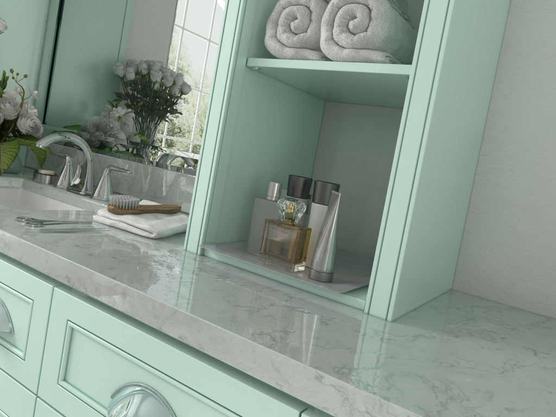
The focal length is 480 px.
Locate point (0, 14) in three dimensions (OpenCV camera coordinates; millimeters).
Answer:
(-1167, -730, 2026)

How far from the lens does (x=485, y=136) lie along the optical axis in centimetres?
117

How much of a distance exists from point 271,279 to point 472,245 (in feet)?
1.75

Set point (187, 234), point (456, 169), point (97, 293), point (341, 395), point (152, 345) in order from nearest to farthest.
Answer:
point (341, 395) → point (152, 345) → point (97, 293) → point (456, 169) → point (187, 234)

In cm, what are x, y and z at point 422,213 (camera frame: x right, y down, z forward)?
(26, 5, 87)

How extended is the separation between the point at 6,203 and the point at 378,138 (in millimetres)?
1383

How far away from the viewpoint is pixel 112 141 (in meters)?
1.90

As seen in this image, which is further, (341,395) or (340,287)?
(340,287)

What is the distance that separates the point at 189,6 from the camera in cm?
173

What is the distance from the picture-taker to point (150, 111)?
181cm

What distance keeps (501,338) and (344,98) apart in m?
0.71

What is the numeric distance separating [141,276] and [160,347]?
147 mm

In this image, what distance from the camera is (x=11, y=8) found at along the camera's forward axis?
2.06 metres

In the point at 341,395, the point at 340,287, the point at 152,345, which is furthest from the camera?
the point at 340,287

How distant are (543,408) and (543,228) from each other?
1.99 feet

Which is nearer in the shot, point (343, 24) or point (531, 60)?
point (343, 24)

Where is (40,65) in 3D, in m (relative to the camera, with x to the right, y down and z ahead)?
(-1.08, -0.56, 2.19)

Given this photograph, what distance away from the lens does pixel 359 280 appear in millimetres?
990

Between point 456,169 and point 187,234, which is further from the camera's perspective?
point 187,234

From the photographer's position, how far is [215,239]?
111 centimetres

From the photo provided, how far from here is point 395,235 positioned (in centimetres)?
83

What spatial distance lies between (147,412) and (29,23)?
1988 mm

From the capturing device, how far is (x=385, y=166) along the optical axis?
1304mm
